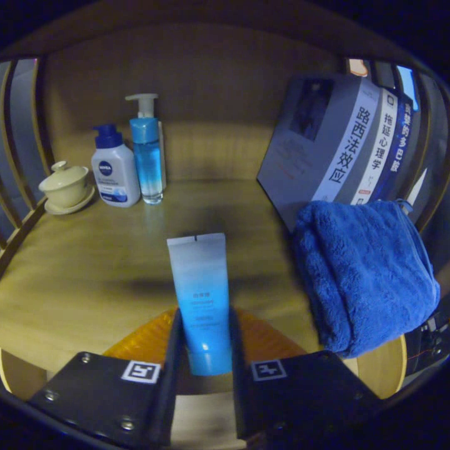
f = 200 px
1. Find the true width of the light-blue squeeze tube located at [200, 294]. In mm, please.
approximately 33 mm
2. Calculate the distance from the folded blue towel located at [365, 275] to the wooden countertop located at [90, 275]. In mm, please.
approximately 263 mm
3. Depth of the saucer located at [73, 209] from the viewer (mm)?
approximately 258 mm
